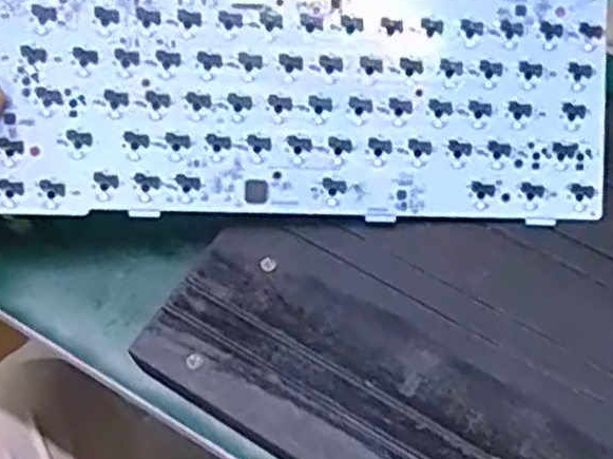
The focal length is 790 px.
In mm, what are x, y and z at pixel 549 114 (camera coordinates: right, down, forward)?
(116, -55, 378)

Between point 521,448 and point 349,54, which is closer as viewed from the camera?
point 521,448

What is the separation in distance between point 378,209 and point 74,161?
144 millimetres

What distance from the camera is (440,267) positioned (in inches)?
14.55

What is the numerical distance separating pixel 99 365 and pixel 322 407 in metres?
0.108

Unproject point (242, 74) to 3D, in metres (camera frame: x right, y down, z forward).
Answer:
(-0.030, -0.072, 0.377)

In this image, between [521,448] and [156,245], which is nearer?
[521,448]

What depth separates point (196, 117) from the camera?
377mm

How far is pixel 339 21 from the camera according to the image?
38.1 centimetres

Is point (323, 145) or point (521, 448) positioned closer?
point (521, 448)

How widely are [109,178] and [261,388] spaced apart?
122 mm

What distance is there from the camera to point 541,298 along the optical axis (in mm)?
361

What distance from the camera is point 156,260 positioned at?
15.22 inches

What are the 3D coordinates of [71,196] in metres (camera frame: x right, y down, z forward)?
(-0.109, -0.015, 0.375)

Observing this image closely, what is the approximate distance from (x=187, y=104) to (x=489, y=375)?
0.186 meters

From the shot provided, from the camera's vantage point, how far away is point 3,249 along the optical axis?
400 mm

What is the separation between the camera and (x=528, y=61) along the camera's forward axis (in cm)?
37.9

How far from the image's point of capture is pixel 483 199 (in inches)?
14.88

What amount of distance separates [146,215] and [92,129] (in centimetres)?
4.7

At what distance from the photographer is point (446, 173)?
1.239ft

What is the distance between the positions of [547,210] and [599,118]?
51mm
